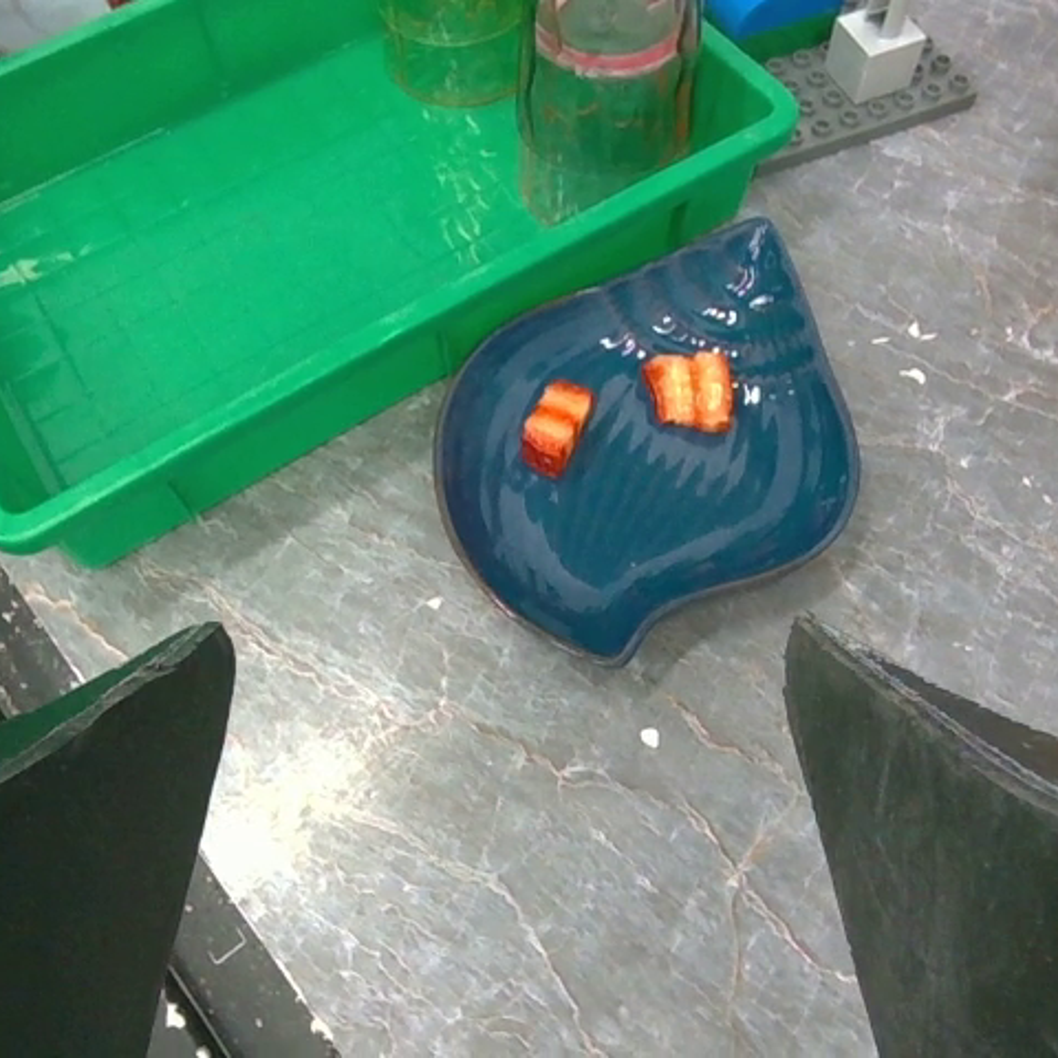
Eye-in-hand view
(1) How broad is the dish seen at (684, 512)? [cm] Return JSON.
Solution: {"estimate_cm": 16.9}
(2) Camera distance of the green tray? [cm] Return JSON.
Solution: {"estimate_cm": 46.5}
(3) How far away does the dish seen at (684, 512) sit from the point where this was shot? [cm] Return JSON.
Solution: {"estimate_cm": 38.2}
